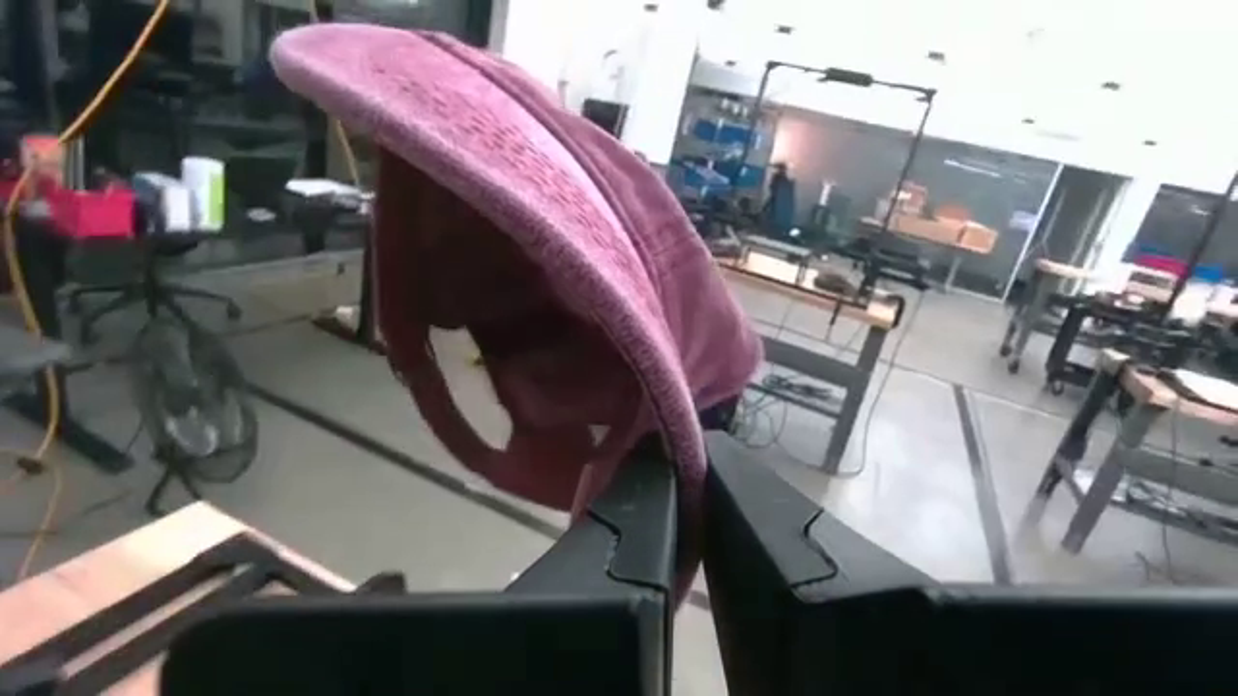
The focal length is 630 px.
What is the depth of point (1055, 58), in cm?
387.0
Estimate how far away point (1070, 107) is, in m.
3.921
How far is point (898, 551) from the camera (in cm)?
248.6
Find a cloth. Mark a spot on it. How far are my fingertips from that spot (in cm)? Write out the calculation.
Where the fingertips would meet: pixel (691, 455), depth ≈ 10.9 cm
Cloth: pixel (538, 250), depth ≈ 8.5 cm
Ahead = object depth - fingertip depth = 8.5 - 10.9 = -2.4 cm
Right of the fingertips ≈ -2.3 cm
Down from the fingertips ≈ -3.2 cm
Straight-line distance = √(ahead² + right² + down²) = √((-2.4)² + (-2.3)² + (-3.2)²) = 4.6 cm
